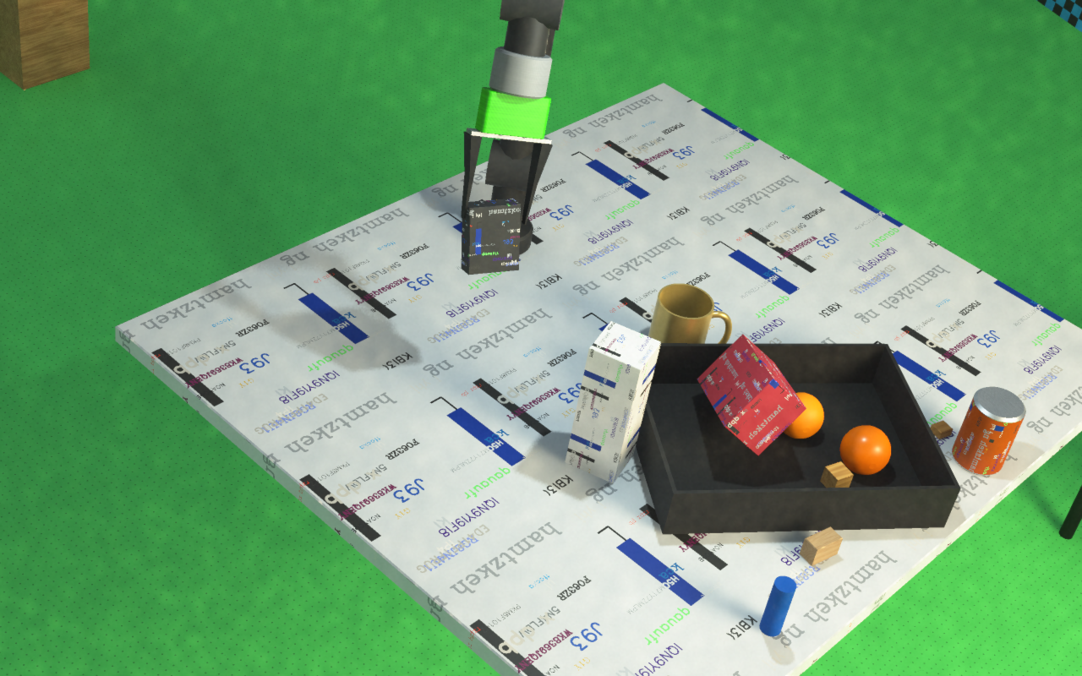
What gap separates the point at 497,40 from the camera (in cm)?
448.6

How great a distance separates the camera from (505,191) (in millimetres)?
2516

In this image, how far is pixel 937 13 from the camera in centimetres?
501.3

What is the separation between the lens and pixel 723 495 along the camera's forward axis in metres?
2.123

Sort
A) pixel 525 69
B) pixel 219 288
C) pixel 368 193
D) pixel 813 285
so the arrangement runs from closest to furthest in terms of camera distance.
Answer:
pixel 525 69, pixel 219 288, pixel 813 285, pixel 368 193

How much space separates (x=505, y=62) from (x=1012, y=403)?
853 mm

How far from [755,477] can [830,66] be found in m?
2.628

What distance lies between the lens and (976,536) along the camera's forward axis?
3.233m

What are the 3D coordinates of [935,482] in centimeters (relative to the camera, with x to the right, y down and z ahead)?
(54.0, 19.7, 225.4)

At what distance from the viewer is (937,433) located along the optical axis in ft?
7.816

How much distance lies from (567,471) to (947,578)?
3.957ft

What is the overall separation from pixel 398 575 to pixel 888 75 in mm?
3042

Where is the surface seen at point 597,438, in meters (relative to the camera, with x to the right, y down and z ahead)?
(0.074, 0.133, 2.181)

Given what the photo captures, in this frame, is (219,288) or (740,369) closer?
(740,369)

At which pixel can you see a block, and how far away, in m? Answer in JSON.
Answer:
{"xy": [941, 429], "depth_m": 2.379}

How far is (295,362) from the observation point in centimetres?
231.1

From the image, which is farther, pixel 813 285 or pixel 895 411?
pixel 813 285

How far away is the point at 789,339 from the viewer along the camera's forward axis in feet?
8.257
